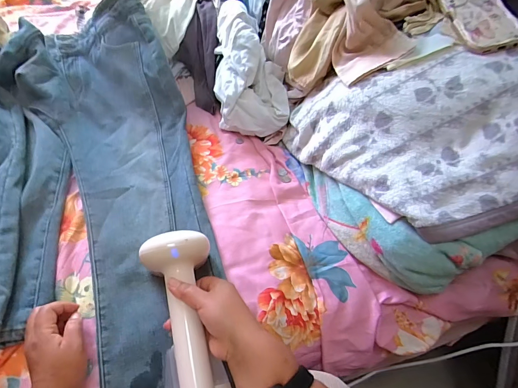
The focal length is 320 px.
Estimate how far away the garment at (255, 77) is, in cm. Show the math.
Opposite edges: (236, 0), (258, 137)
True size ~ 31.1 cm
Apparent size = sqrt((258 - 236)**2 + (137 - 0)**2) = 139 px
Distance = focal length * true size / apparent size = 320 * 31.1 / 139 = 71.6 cm
